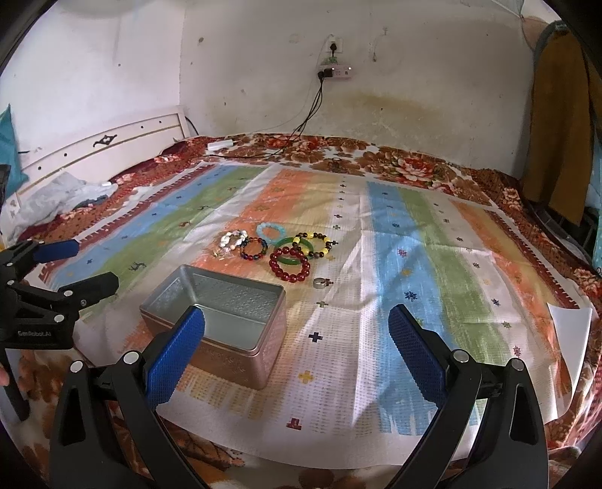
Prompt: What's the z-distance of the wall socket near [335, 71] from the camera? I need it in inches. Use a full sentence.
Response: Measured from the camera, the wall socket near [335, 71] is 34.2 inches away.

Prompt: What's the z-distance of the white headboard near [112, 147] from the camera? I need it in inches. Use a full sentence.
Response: Measured from the camera, the white headboard near [112, 147] is 29.8 inches away.

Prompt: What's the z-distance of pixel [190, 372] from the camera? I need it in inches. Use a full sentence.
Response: Measured from the camera, pixel [190, 372] is 8.1 inches away.

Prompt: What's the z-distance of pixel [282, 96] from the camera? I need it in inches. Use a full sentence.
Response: Measured from the camera, pixel [282, 96] is 40.6 inches away.

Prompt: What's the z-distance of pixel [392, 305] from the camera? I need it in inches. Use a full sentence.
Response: Measured from the camera, pixel [392, 305] is 12.5 inches away.

